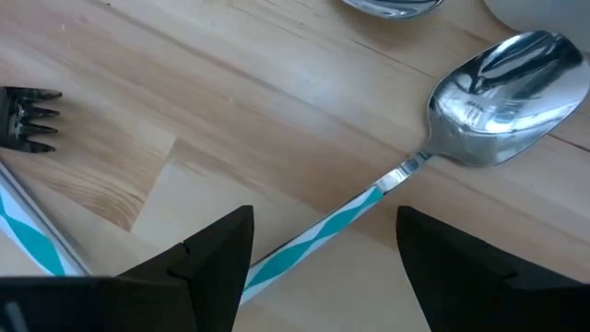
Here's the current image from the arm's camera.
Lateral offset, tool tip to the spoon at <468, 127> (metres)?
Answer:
0.046 metres right, approximately.
